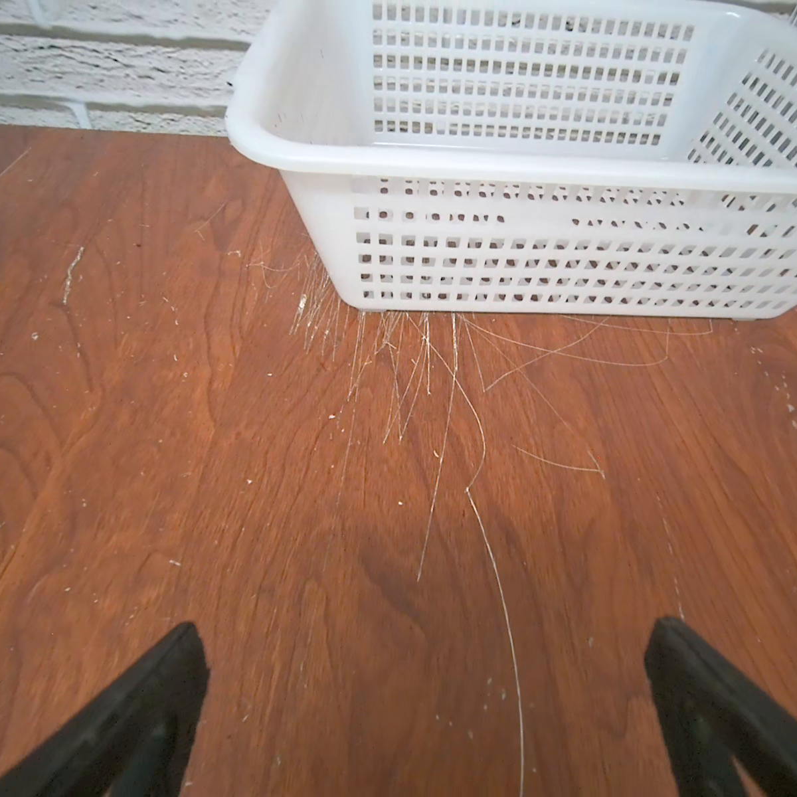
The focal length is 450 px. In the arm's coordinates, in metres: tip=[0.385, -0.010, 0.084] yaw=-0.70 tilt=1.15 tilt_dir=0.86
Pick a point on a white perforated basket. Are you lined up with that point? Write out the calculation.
White perforated basket: at (440, 103)
Where the gripper would land if it went straight down: (421, 694)
Offset right in the picture ≈ 0.010 m
Offset up in the picture ≈ 0.382 m
Picture right, in the arm's axes = (cos(yaw), sin(yaw)) = (cos(-0.70), sin(-0.70)) = (0.765, -0.644)
Picture up, in the arm's axes = (-sin(yaw), cos(yaw)) = (0.644, 0.765)
Move = offset right * picture right + offset up * picture up = 0.010 * (0.765, -0.644) + 0.382 * (0.644, 0.765) = (0.254, 0.286) m
New position = tip + move = (0.385, -0.010) + (0.254, 0.286) = (0.639, 0.276) m
Length of the move = sqrt(0.254^2 + 0.286^2) = 0.383 m
Lined up (within 0.02 m)? 0.383 >= 0.02, so no
